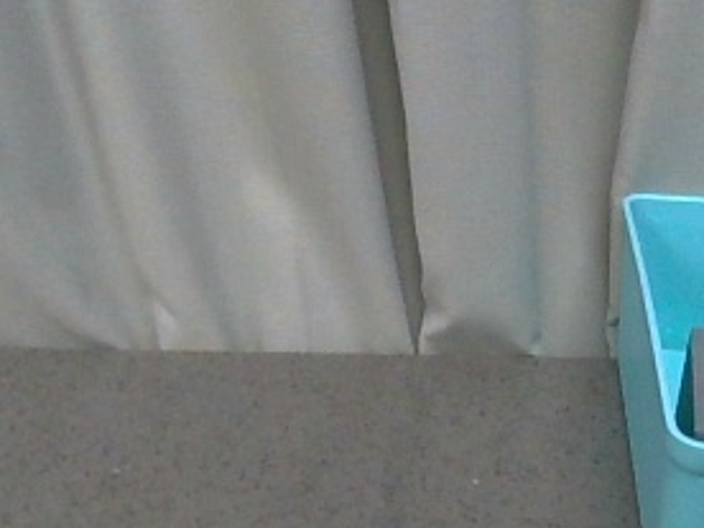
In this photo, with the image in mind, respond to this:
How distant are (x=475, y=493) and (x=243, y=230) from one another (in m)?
0.21

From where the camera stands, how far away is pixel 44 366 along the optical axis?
63.2 centimetres

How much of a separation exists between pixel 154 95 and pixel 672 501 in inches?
13.70

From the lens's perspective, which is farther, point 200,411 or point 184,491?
point 200,411

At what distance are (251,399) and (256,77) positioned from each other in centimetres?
17.9

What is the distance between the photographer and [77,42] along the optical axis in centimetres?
56.0

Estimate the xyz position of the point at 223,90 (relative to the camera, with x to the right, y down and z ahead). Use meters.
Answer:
(-0.068, -0.092, 0.575)

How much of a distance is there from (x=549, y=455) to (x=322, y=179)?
0.651 ft

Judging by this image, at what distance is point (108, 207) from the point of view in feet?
2.01

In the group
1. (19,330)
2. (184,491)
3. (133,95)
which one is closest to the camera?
(184,491)

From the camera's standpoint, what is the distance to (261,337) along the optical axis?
0.64 metres

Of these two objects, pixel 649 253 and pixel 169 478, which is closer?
pixel 169 478

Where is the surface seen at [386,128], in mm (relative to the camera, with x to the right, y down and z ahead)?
(20, -73, 576)

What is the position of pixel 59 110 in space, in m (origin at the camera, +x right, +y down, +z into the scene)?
(-0.159, -0.082, 0.590)

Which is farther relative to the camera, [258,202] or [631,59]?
[258,202]

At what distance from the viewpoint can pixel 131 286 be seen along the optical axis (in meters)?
0.63

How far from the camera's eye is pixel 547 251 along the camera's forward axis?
612mm

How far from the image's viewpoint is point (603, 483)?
1.697 ft

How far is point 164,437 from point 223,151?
0.16 m

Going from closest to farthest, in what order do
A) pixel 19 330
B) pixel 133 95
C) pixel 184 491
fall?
pixel 184 491 → pixel 133 95 → pixel 19 330

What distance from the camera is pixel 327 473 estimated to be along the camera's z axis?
53.2 cm

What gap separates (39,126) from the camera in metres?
0.59

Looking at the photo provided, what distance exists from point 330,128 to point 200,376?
0.17m
